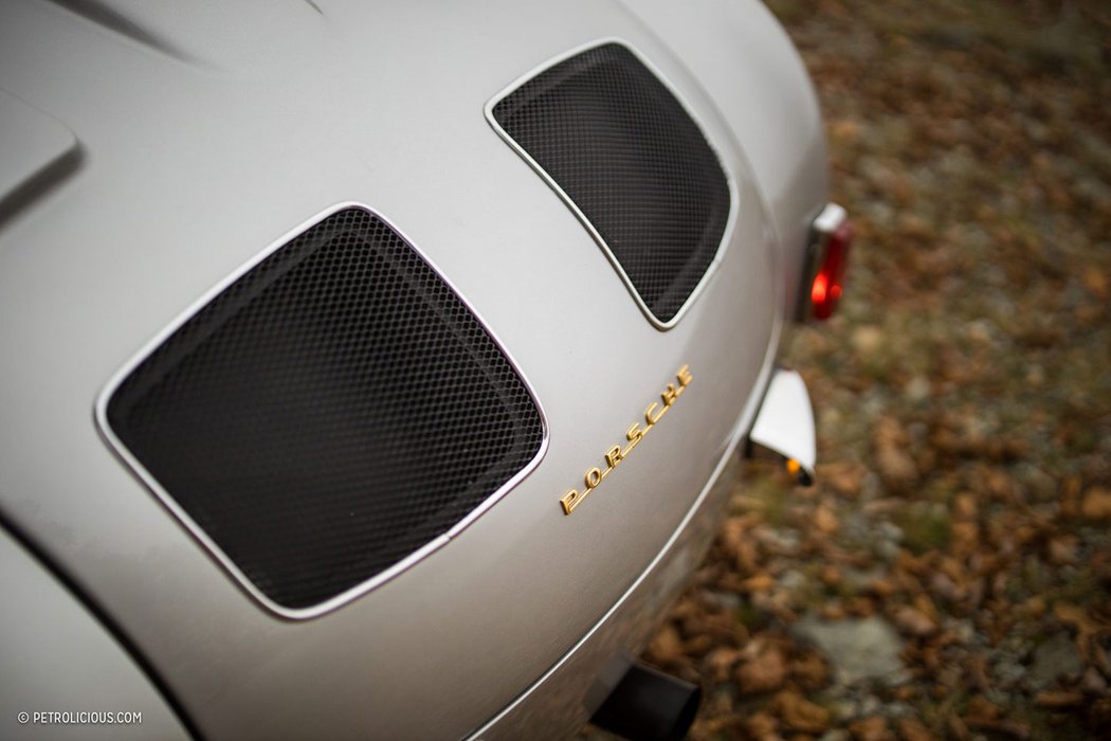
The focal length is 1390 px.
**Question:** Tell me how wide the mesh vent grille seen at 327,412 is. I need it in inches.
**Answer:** 11.1 in.

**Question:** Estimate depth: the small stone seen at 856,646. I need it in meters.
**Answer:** 1.649 m.

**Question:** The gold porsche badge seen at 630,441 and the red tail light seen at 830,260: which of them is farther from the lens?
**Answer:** The red tail light.

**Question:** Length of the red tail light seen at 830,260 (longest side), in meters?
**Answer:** 0.120 m.

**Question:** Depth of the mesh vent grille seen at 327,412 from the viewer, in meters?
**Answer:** 1.037 m.

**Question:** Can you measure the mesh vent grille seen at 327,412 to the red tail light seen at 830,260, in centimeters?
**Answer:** 64.5 cm.

